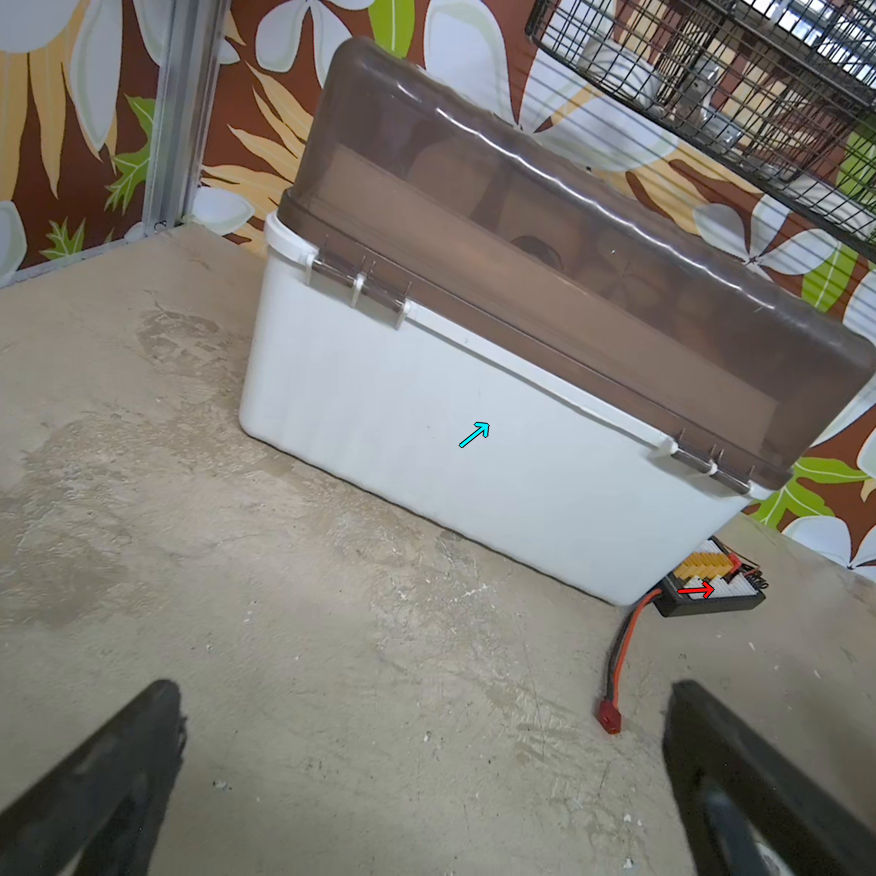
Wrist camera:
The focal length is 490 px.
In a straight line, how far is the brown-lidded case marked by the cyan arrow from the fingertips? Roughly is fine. I estimate 206 mm.
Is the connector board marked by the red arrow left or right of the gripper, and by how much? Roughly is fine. 252 mm right, approximately.
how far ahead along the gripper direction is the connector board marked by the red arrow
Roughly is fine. It's 256 mm.
